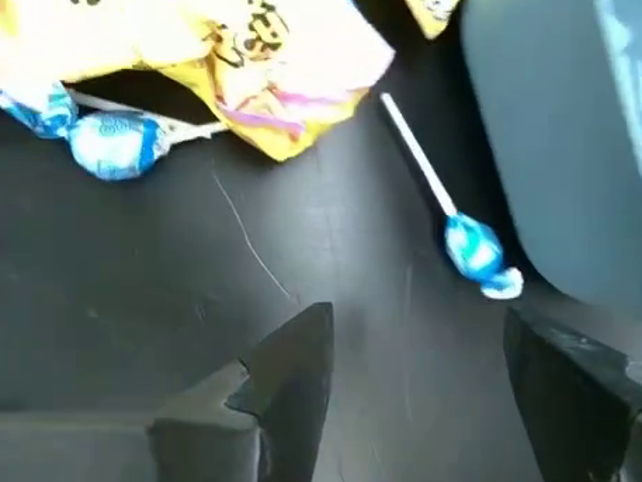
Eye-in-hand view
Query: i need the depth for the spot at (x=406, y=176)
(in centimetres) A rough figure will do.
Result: Looks like 17 cm.
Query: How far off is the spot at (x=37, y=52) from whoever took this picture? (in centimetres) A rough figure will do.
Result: Estimated at 12 cm.
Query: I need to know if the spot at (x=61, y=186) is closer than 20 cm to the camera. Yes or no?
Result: yes
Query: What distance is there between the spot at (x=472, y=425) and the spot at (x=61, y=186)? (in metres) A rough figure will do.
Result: ~0.17 m
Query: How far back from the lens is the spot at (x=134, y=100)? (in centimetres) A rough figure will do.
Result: Estimated at 15 cm.
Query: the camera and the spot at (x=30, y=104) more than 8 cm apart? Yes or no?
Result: yes
